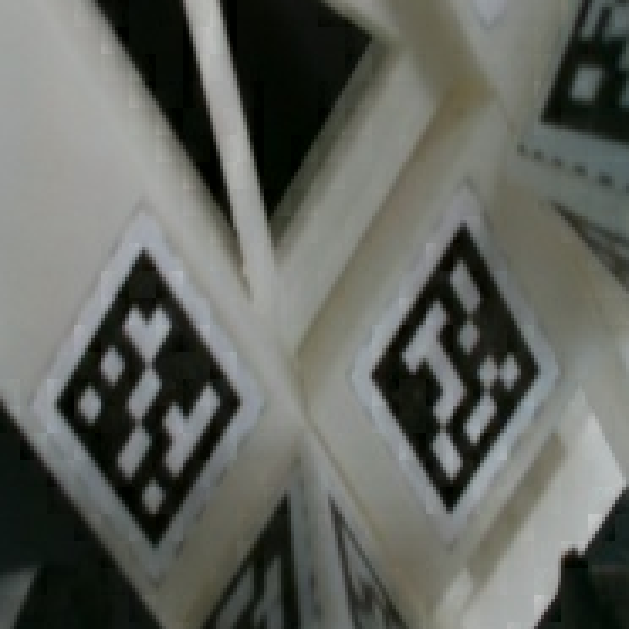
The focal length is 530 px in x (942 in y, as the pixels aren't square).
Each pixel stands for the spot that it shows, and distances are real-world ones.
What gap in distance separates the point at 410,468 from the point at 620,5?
0.047 m

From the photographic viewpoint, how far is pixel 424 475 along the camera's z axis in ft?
0.292

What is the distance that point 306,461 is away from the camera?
0.268 ft

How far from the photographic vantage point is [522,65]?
79 millimetres

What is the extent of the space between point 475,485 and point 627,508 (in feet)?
0.494

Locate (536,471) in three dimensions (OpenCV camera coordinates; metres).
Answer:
(0.070, 0.028, 0.173)

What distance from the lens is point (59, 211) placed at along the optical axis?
0.076 meters

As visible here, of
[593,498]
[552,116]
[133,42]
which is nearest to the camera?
[552,116]

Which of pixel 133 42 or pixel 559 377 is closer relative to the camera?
pixel 559 377

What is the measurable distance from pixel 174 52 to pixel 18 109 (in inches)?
3.40

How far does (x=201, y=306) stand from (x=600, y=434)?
0.142m

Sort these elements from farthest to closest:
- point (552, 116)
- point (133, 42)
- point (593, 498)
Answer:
point (593, 498) → point (133, 42) → point (552, 116)

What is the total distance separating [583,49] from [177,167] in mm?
62

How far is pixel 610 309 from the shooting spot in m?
0.087

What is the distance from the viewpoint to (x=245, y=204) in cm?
8.7

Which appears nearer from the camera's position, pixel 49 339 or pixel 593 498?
pixel 49 339

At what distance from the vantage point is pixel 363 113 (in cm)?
8.8

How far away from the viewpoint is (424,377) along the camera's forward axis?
86 millimetres

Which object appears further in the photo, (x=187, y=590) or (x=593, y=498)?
(x=593, y=498)

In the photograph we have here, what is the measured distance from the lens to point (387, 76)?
8.6 cm

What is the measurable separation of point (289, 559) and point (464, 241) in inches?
1.51

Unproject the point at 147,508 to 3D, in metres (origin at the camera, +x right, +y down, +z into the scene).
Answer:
(-0.027, 0.017, 0.084)

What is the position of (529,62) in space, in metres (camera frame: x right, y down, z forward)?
(0.031, -0.021, 0.079)
